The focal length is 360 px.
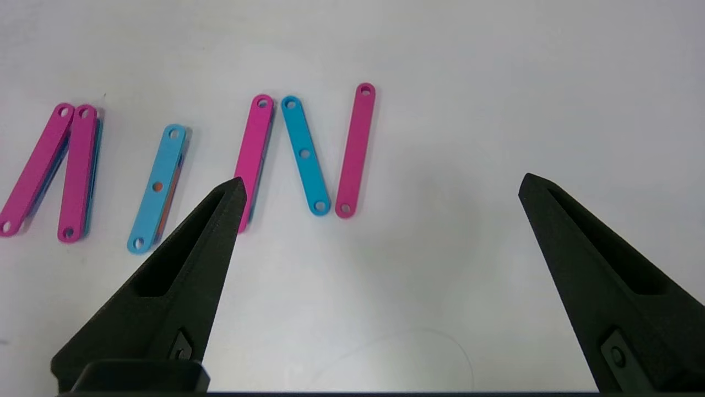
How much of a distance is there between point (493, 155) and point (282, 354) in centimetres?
24.3

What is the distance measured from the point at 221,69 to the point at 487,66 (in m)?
0.256

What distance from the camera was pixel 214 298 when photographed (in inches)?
3.87

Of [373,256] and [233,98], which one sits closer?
[373,256]

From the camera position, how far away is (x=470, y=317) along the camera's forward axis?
28.3 cm

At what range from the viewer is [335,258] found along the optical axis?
0.975ft

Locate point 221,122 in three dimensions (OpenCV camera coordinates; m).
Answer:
(-0.124, -0.075, 0.333)

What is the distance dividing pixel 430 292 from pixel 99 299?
0.275m

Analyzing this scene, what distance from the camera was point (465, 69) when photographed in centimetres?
33.8

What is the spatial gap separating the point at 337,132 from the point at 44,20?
334 millimetres

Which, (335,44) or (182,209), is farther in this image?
(335,44)

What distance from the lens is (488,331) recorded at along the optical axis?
0.280 meters

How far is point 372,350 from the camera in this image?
280mm

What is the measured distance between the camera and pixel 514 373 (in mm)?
272

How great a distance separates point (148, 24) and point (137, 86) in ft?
0.233

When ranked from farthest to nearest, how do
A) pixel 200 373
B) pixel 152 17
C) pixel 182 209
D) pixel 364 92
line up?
1. pixel 152 17
2. pixel 364 92
3. pixel 182 209
4. pixel 200 373

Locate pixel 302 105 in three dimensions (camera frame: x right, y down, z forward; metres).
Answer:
(-0.049, -0.091, 0.334)

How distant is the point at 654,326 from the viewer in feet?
0.225

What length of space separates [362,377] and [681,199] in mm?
304

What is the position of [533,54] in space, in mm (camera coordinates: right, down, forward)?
(170, -142, 340)

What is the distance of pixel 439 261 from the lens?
294mm

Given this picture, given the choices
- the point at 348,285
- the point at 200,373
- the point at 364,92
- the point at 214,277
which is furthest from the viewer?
the point at 364,92
